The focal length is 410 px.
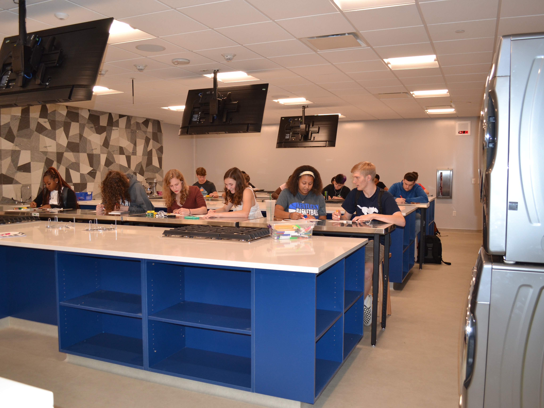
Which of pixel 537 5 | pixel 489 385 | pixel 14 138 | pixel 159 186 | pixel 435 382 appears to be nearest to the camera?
pixel 489 385

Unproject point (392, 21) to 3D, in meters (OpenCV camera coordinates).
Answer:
(1.14, -1.74, 3.92)

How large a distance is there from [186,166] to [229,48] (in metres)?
7.91

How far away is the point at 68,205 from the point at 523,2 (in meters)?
5.34

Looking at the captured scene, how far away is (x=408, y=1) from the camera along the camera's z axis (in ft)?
11.4

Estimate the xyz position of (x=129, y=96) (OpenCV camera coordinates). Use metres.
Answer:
(-2.65, -2.00, 7.54)

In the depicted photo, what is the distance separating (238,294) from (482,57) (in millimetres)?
4229

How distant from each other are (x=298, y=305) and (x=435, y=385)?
3.98ft

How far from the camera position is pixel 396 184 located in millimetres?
7147

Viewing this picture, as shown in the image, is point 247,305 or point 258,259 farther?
point 247,305

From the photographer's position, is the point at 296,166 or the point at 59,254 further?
the point at 296,166

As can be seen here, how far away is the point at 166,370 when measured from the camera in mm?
2526

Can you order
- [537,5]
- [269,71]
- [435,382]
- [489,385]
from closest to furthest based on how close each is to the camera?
1. [489,385]
2. [435,382]
3. [537,5]
4. [269,71]

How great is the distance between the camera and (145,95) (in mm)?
7451

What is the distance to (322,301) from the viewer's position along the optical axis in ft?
9.12

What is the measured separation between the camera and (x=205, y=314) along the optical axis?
8.53 ft

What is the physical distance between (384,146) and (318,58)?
605 cm

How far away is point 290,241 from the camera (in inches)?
115

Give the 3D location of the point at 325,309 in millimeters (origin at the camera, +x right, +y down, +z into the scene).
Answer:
(361, 708, 2756)

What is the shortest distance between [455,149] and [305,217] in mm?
7533

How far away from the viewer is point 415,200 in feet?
22.2

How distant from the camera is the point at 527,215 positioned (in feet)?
3.68

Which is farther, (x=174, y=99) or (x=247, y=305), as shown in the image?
(x=174, y=99)
